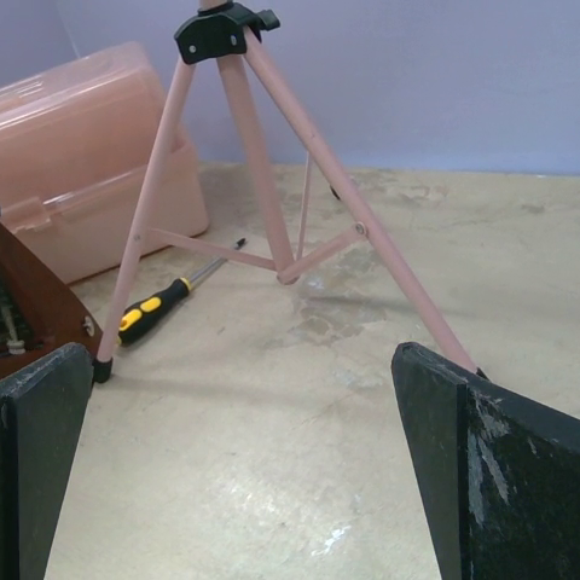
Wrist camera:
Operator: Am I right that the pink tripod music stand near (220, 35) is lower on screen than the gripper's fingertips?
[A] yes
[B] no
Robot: [B]
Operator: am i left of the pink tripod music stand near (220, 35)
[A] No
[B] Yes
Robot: [A]
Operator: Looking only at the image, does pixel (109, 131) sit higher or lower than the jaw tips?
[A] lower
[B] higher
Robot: [B]
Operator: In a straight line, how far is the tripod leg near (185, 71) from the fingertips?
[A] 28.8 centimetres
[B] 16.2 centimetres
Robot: [A]
